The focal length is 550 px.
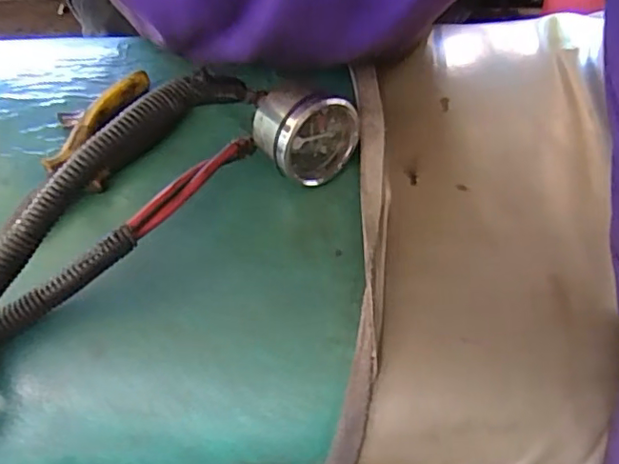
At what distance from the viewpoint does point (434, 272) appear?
283 millimetres

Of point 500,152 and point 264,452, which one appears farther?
point 500,152

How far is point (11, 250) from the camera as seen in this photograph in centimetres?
23.8

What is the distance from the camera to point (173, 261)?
290 mm

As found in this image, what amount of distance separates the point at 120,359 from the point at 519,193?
0.758 ft

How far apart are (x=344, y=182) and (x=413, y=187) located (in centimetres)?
4.1

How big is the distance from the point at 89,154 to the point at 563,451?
0.844 ft

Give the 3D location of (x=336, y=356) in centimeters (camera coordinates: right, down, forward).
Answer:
(1.3, 5.9, 26.1)

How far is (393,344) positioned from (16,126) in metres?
0.286

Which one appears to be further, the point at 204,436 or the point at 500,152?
the point at 500,152

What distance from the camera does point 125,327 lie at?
0.268m

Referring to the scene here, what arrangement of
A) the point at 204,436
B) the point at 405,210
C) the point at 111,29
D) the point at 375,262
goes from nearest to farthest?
1. the point at 204,436
2. the point at 375,262
3. the point at 405,210
4. the point at 111,29

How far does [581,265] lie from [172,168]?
0.784 ft

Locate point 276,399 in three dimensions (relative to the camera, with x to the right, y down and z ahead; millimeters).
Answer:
(-15, 77, 253)

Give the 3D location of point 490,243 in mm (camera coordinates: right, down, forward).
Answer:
(98, 6, 294)

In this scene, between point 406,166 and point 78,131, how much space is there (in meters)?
0.204

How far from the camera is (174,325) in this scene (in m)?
0.268

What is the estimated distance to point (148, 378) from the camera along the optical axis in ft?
0.835

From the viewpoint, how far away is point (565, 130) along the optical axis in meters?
0.342

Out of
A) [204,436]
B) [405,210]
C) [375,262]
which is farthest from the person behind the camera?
[405,210]

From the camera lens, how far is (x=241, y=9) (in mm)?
285

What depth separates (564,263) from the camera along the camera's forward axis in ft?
0.925
